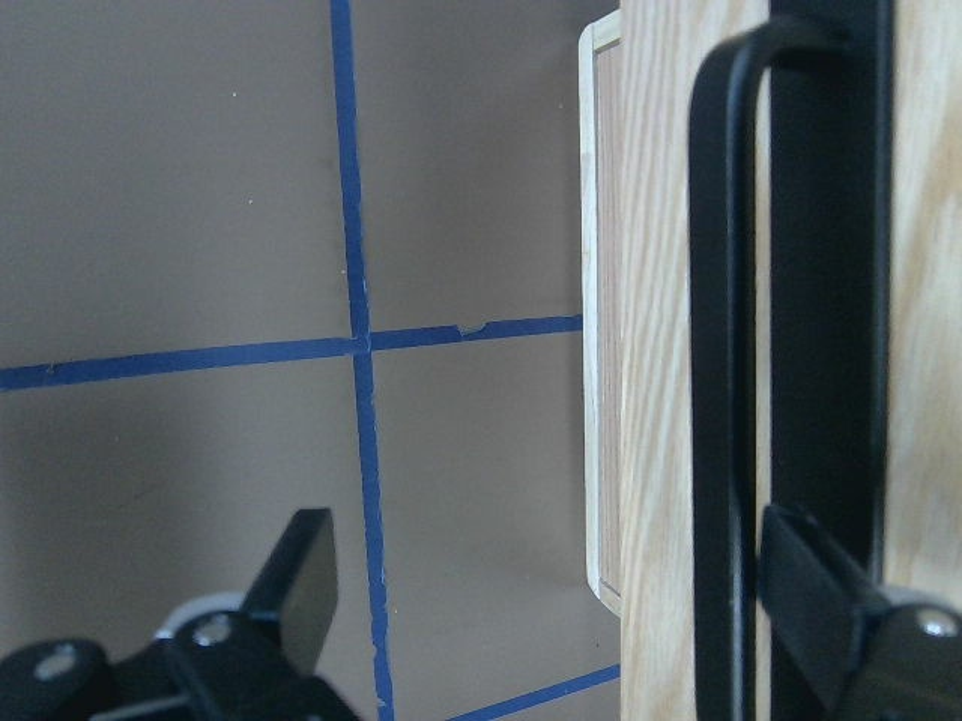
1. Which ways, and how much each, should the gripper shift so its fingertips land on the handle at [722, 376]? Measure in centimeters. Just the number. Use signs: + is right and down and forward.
(+3.3, -3.9, -1.4)
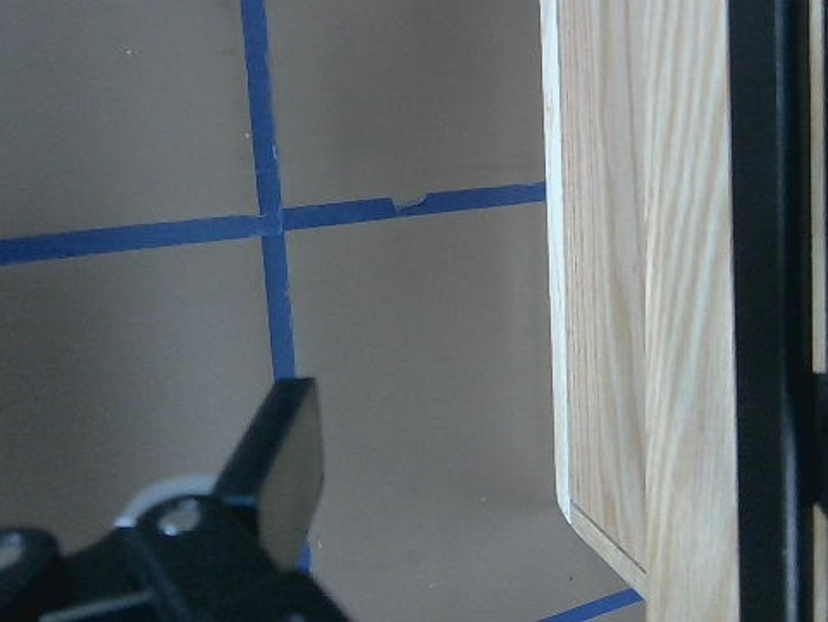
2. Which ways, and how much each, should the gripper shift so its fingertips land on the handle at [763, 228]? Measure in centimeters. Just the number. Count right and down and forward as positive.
(+3.4, -3.8, -1.3)
